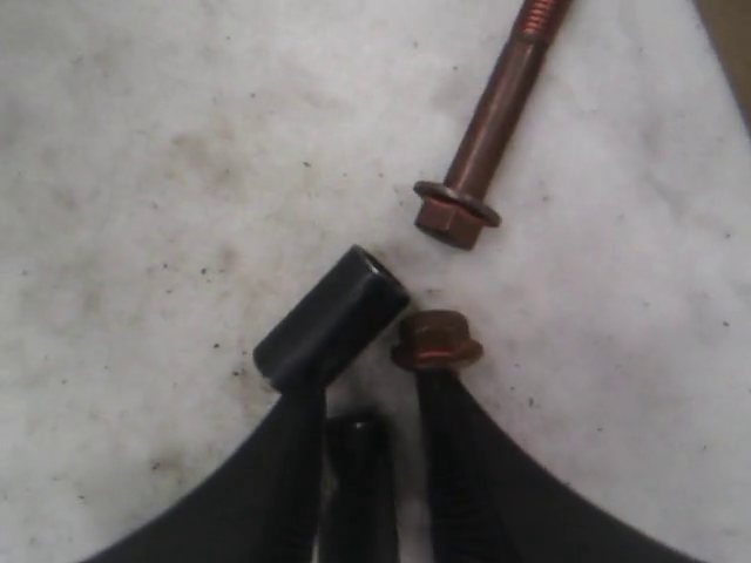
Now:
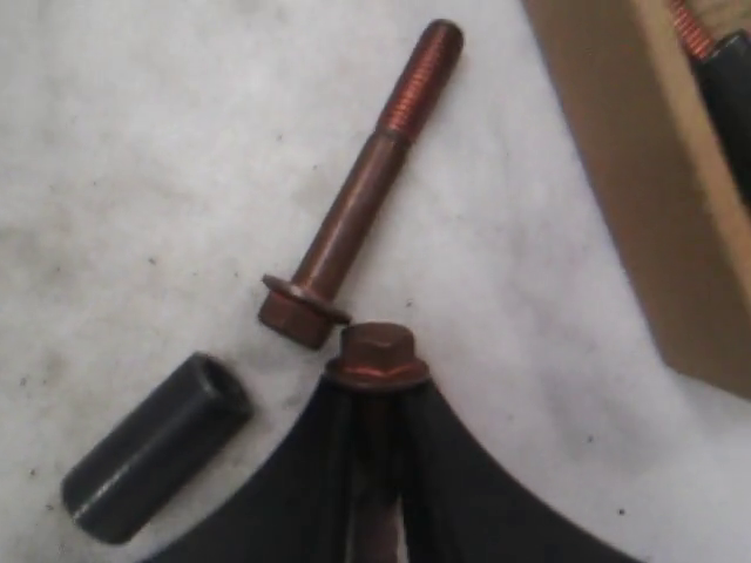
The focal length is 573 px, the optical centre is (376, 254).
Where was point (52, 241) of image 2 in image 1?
[220, 148]
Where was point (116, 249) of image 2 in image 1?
[275, 154]
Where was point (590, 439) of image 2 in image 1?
[725, 324]
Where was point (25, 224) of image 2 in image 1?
[196, 134]
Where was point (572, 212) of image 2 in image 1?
[706, 103]
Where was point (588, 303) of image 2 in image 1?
[723, 193]
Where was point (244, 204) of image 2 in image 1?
[386, 108]
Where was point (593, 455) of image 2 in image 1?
[726, 341]
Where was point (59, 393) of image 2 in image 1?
[233, 283]
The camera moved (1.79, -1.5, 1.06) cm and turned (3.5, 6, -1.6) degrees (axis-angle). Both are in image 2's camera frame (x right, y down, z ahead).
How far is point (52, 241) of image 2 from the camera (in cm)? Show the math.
Same point in image 1: (220, 148)
Lens distortion: small
Without the rotation = (220, 148) rotated by (-3.5, -6, 1.6) degrees = (158, 176)
Parallax in x = 158 - 52 = 106 px
Pixels from centre = 158 - 376 = -218 px
Depth = (focal length * move right - pixels from centre * move ahead) / parallax = (573 * 1.79 - (-218) * 1.06) / 106 = (1025.67 - (-231.08)) / 106 = 1256.75 / 106 = 11.9 cm
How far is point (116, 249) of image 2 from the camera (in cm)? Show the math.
Same point in image 1: (275, 154)
Lens distortion: small
Without the rotation = (275, 154) rotated by (-3.5, -6, 1.6) degrees = (215, 184)
Parallax in x = 215 - 116 = 99 px
Pixels from centre = 215 - 376 = -161 px
Depth = (focal length * move right - pixels from centre * move ahead) / parallax = (573 * 1.79 - (-161) * 1.06) / 99 = (1025.67 - (-170.66)) / 99 = 1196.33 / 99 = 12.1 cm
